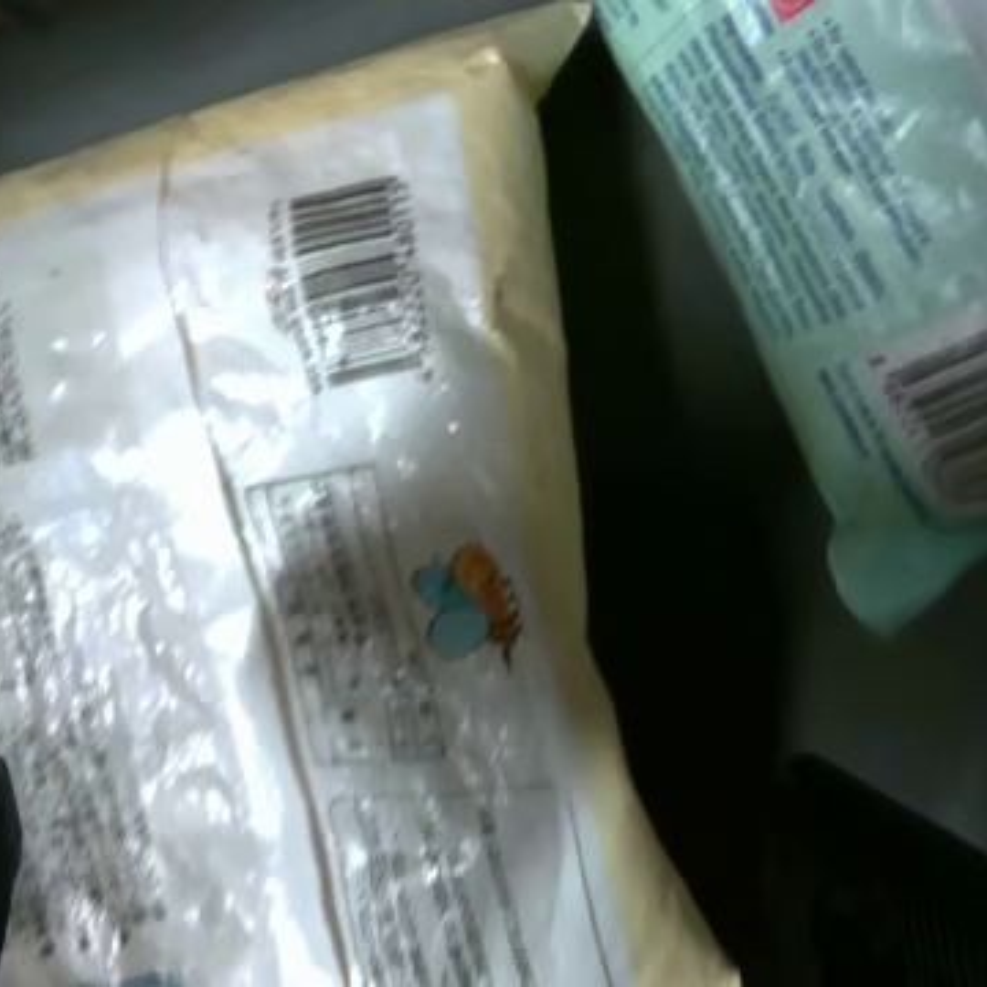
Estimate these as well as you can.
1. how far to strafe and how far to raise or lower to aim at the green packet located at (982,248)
Right 0.073 metres / up 0.052 metres.
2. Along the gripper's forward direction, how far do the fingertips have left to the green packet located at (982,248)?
About 0.037 metres.
